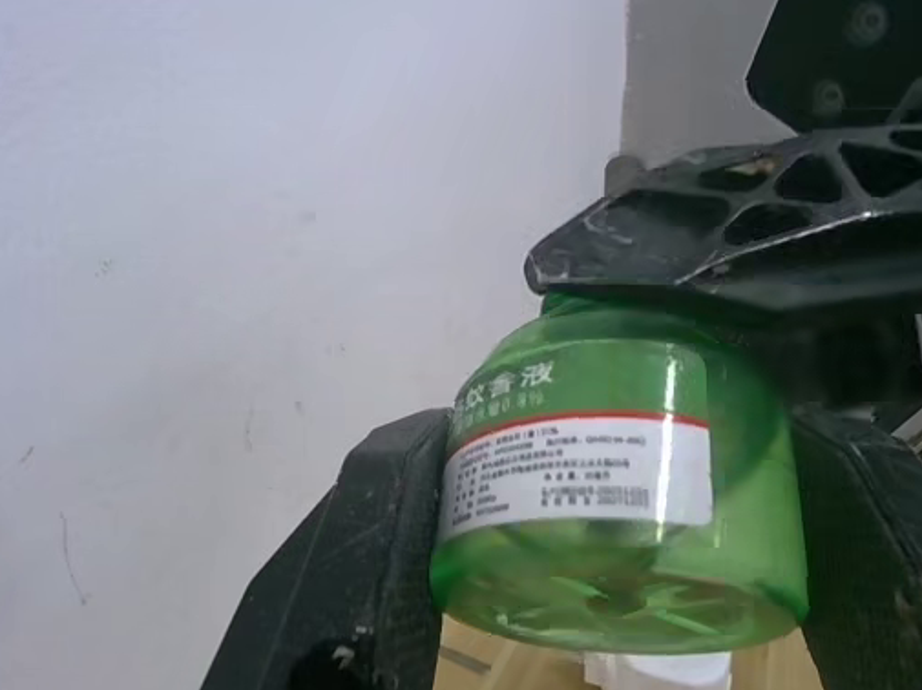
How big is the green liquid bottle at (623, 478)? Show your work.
Physical span ≈ 3.9 cm
Endpoints: (449, 457), (798, 501)
Span in the image = √((798 − 449)² + (501 − 457)²) = 352 px
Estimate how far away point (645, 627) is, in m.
0.082
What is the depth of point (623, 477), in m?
0.069
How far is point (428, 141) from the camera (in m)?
0.377
